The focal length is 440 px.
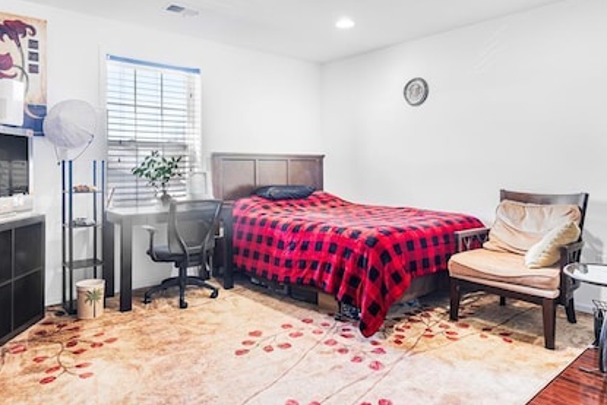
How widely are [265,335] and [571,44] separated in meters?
3.36

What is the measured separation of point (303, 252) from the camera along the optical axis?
358 centimetres

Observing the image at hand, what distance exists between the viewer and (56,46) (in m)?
3.68

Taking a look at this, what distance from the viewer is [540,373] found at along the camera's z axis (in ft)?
8.48

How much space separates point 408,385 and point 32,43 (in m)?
3.77

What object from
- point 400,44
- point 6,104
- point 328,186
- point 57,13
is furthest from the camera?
point 328,186

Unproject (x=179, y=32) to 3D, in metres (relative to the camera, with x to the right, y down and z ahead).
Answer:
(-1.27, -1.74, 4.39)

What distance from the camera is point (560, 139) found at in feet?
12.3

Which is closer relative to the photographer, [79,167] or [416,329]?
[416,329]

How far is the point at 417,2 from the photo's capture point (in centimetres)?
362

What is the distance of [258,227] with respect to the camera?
4080mm

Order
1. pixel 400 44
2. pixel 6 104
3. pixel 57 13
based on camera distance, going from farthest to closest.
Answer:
pixel 400 44 → pixel 57 13 → pixel 6 104

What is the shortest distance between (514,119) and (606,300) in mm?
1646

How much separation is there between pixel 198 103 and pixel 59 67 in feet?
4.45

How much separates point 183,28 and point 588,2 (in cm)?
356

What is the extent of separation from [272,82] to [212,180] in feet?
4.85

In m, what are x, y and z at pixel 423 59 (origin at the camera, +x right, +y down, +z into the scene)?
(1.29, -1.55, 4.67)

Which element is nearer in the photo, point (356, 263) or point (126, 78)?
point (356, 263)

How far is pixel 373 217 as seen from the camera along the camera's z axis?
13.2 feet

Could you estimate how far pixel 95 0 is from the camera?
11.5ft

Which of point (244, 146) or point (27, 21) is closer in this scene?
point (27, 21)

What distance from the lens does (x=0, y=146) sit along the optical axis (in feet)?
9.56

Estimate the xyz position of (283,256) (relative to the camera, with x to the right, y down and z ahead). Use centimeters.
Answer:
(-17, 44, 375)
